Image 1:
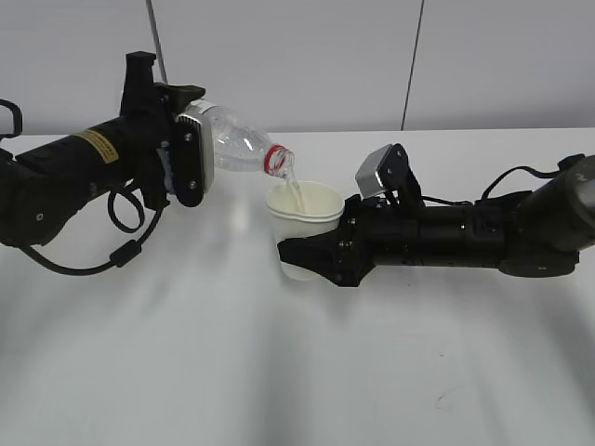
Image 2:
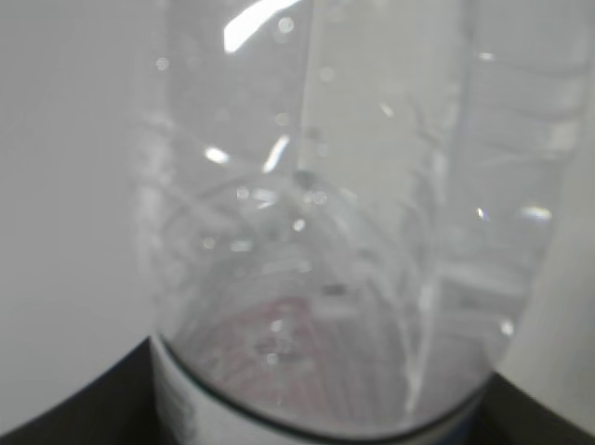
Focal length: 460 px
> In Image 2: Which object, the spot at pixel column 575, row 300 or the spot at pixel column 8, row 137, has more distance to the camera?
the spot at pixel column 8, row 137
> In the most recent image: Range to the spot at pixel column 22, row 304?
30.8 cm
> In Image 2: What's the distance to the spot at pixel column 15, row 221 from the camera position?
31.4 cm
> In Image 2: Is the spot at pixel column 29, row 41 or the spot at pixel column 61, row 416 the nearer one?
the spot at pixel column 61, row 416
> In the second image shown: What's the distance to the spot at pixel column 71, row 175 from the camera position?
32.7 cm
